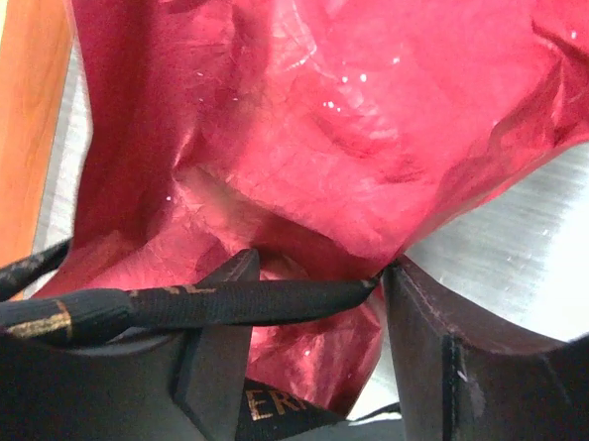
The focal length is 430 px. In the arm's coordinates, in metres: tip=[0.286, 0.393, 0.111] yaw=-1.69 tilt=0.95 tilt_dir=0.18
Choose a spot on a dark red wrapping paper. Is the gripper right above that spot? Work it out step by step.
Dark red wrapping paper: at (330, 99)
Spot straight below the gripper: (318, 260)
Offset right in the picture ≈ 0.020 m
Offset up in the picture ≈ 0.046 m
Picture right, in the arm's axes = (cos(yaw), sin(yaw)) = (cos(-1.69), sin(-1.69)) = (-0.119, -0.993)
Picture up, in the arm's axes = (-sin(yaw), cos(yaw)) = (0.993, -0.119)
Move = offset right * picture right + offset up * picture up = 0.020 * (-0.119, -0.993) + 0.046 * (0.993, -0.119) = (0.043, -0.025) m
Goal = tip + move = (0.286, 0.393) + (0.043, -0.025) = (0.329, 0.368) m
Distance to move = sqrt(0.043^2 + (-0.025)^2) = 0.050 m
Lined up (within 0.02 m)? 0.050 >= 0.02, so no
